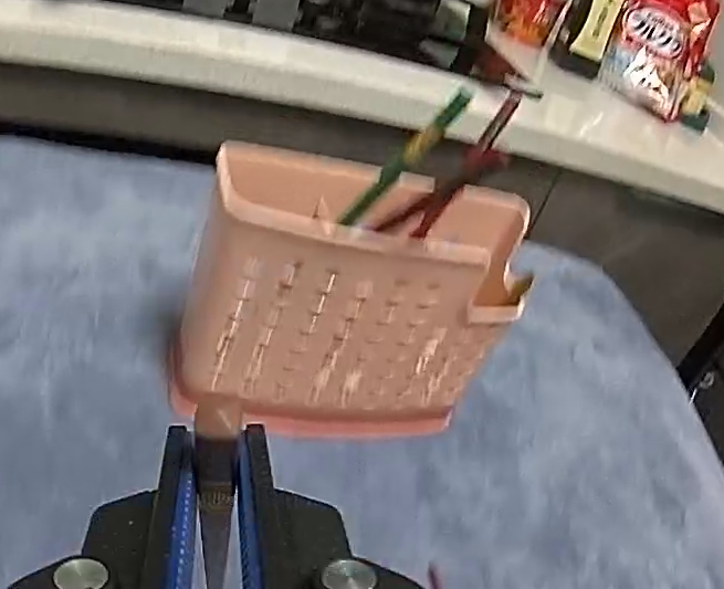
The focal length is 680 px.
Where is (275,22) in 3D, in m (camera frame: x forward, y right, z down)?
(0.784, -0.096, -0.333)

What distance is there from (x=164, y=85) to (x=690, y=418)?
0.619 metres

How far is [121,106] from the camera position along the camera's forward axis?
0.683 m

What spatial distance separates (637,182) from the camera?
897 mm

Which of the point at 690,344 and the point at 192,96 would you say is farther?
the point at 690,344

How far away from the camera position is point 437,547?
372 millimetres

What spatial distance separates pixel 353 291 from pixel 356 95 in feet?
1.473

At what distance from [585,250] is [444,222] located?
2.122 feet

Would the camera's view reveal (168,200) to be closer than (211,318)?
No

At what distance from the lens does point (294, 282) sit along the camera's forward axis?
326 millimetres

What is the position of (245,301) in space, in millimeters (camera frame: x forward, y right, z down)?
(332, -57, 3)

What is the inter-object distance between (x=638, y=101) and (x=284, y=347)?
1001 mm

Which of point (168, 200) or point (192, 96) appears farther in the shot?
point (192, 96)

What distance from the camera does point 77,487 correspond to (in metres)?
0.314

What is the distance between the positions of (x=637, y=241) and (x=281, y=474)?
2.629 feet

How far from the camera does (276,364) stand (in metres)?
0.364

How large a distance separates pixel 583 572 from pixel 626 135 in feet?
2.386

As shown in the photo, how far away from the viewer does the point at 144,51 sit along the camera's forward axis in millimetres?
641

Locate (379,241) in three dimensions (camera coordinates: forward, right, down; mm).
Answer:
(319, 9, -25)

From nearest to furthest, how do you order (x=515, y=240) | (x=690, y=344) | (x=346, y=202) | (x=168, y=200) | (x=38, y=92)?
(x=346, y=202)
(x=515, y=240)
(x=168, y=200)
(x=38, y=92)
(x=690, y=344)

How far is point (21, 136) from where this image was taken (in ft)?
2.220

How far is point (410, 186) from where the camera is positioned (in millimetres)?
381

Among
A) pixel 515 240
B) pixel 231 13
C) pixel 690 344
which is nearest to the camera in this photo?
pixel 515 240
